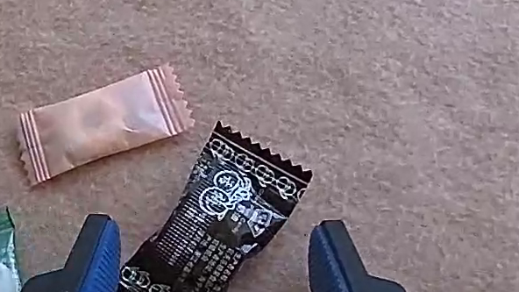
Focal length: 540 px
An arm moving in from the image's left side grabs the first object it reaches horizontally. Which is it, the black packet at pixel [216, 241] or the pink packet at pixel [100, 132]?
the pink packet
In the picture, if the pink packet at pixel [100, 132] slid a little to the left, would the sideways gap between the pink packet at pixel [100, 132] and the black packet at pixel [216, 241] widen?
yes
